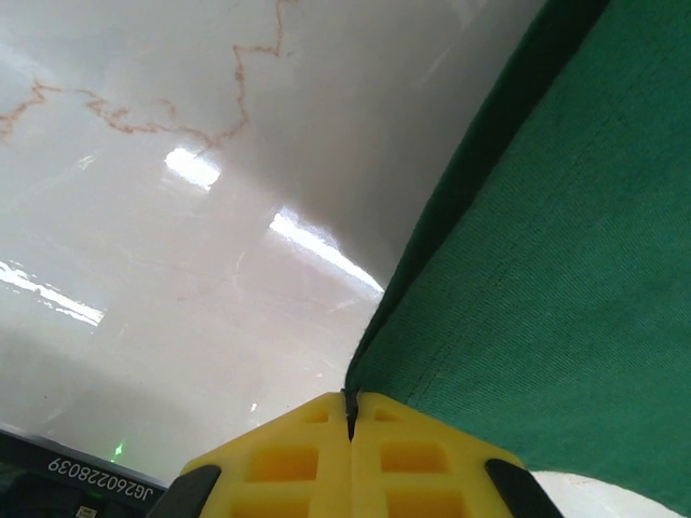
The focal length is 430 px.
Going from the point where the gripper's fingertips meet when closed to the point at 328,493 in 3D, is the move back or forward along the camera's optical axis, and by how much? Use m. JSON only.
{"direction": "back", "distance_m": 0.037}

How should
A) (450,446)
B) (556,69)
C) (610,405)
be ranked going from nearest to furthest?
(450,446)
(556,69)
(610,405)

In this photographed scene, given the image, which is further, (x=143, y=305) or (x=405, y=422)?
(x=143, y=305)

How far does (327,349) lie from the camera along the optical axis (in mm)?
149

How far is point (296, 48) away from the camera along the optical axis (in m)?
0.10

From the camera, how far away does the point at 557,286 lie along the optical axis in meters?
0.12

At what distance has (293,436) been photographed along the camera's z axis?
0.07 metres

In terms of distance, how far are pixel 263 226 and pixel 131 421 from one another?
0.10 m

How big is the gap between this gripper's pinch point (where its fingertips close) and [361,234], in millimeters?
54

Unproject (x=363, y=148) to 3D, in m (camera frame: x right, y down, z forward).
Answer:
(0.005, -0.030, 0.114)

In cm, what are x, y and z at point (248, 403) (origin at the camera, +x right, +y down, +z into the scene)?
(-3.7, 5.6, 16.3)

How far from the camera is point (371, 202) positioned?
12.2 centimetres

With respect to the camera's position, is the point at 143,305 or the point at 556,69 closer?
the point at 556,69

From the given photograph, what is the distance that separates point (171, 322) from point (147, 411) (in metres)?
0.05

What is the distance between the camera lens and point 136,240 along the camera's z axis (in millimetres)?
128

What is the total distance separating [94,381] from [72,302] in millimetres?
36

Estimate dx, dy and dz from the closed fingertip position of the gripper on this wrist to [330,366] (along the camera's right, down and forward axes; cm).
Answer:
(-0.7, 0.4, 6.0)

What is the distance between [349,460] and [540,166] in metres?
0.09

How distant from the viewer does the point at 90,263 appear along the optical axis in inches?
5.19

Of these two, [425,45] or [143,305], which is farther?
[143,305]

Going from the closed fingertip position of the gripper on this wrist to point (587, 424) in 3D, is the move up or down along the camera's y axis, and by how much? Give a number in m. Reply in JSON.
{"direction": "down", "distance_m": 0.027}

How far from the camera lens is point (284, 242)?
0.421 ft

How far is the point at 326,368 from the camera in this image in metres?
0.15

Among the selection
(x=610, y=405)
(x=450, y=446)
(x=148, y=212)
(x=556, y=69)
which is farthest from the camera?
(x=610, y=405)

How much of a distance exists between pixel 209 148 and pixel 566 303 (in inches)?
4.42

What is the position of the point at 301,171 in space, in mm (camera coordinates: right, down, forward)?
(-12, -24, 118)
